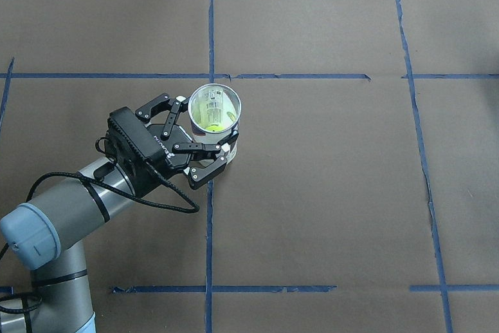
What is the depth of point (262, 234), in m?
0.791
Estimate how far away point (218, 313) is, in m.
0.741
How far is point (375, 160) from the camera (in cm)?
83.7
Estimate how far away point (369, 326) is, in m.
0.737
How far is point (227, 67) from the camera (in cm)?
90.2
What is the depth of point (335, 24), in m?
0.941
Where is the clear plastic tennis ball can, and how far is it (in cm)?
(211, 106), 71.7 cm
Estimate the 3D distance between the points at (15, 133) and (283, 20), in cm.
57.9
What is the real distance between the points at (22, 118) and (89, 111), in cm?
12.8
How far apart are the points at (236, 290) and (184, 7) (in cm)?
57.5
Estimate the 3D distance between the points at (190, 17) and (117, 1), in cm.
15.9
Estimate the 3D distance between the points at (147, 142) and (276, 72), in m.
0.439
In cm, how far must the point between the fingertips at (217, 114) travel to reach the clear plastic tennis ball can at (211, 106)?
4.2
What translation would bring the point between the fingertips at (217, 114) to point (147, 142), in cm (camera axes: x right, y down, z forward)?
-8.1, 3.8, -15.0
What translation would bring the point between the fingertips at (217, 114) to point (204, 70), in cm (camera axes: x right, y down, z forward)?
-2.8, -9.5, 22.4
